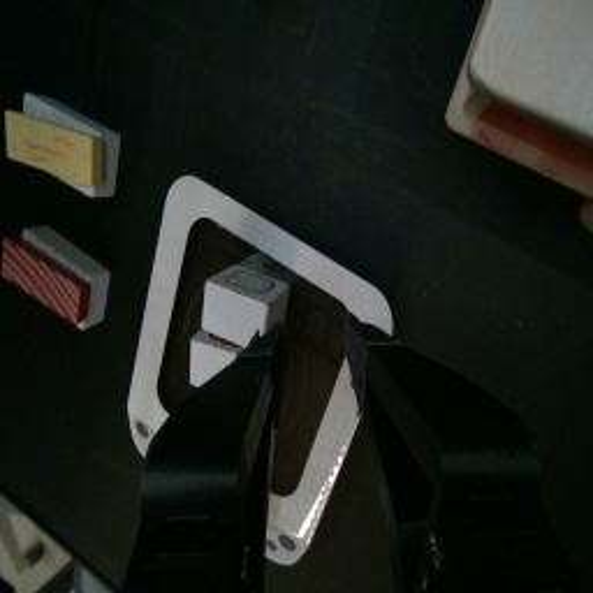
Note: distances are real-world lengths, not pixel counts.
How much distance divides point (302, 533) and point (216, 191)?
0.187m

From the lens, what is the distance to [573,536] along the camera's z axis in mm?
203

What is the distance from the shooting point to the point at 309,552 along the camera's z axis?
0.894 ft

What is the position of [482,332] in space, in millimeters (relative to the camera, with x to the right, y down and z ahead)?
(107, 15, 208)

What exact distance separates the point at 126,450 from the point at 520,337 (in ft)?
1.096

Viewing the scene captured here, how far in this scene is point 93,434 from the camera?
36.1 centimetres

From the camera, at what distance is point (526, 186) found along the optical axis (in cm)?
18.7

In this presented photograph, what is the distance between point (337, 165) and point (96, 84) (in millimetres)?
205

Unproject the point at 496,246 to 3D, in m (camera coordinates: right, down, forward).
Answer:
(0.110, -0.021, 0.198)

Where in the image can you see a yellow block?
[68, 147]

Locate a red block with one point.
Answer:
(54,267)

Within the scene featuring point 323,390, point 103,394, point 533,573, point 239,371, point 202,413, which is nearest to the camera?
point 533,573

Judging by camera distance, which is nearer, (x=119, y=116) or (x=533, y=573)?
(x=533, y=573)

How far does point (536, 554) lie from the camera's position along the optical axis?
0.064 m

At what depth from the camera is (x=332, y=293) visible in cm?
21.6

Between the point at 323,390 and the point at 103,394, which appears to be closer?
the point at 323,390

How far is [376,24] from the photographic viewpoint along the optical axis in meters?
0.205

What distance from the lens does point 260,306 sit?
0.194 meters

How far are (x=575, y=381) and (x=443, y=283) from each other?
3.01 inches
